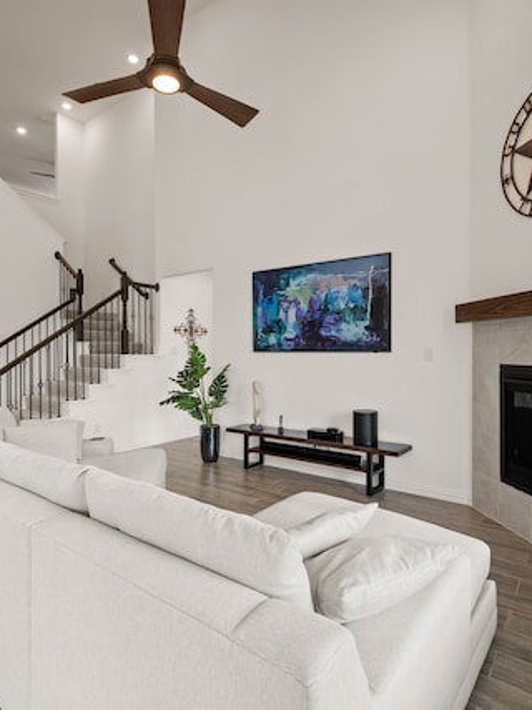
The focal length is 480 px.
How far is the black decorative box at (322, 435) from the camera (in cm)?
460.7
